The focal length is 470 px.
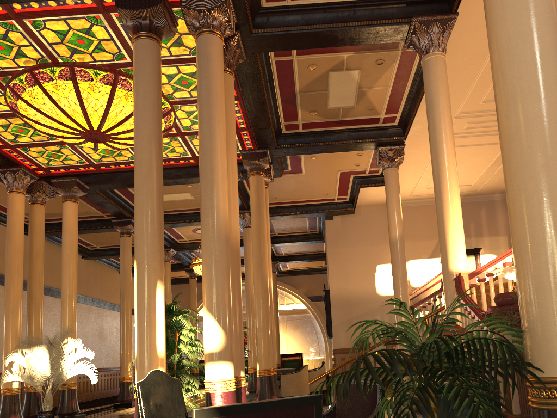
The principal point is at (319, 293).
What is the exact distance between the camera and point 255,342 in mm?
14597

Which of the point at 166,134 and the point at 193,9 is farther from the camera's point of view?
the point at 166,134

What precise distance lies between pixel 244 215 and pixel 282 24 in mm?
8365

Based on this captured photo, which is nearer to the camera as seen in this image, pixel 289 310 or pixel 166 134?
pixel 166 134

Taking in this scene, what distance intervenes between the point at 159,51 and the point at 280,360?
1765 cm

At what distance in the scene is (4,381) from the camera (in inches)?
395

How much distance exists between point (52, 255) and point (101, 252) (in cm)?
230

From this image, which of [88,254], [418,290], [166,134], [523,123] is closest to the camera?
[523,123]

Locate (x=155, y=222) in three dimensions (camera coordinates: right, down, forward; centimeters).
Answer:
(-198, -87, 583)

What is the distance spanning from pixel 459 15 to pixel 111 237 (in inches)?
583

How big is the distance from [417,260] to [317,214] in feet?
12.5

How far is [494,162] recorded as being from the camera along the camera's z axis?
1373 cm

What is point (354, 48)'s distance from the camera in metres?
7.97

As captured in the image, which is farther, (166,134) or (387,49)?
(166,134)

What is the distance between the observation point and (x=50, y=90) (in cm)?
800

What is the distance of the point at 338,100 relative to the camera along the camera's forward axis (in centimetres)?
958

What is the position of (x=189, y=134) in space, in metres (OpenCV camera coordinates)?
(-2.83, -3.49, 10.39)

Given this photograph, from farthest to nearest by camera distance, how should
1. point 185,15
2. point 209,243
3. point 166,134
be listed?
point 166,134, point 185,15, point 209,243

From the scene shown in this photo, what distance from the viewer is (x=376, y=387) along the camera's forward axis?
338 cm

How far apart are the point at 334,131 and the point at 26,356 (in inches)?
332

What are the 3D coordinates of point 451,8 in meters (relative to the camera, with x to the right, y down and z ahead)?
(1.93, -4.17, 6.94)

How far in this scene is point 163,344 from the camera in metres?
5.72

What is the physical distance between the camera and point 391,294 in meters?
16.5
